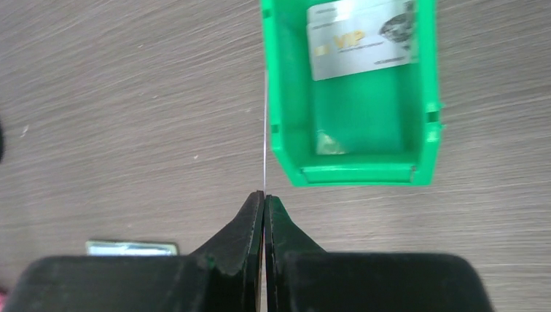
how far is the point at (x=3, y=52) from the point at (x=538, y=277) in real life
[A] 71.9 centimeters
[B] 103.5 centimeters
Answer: [A]
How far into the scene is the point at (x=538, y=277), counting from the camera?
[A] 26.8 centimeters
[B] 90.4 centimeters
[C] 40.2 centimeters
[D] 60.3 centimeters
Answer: [A]
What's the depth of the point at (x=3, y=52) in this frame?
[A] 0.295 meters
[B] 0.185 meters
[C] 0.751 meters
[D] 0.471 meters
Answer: [D]
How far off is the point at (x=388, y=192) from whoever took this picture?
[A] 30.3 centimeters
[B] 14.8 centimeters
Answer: [A]
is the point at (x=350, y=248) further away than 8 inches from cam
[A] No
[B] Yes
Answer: [B]
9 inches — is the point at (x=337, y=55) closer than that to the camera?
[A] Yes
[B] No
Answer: [B]
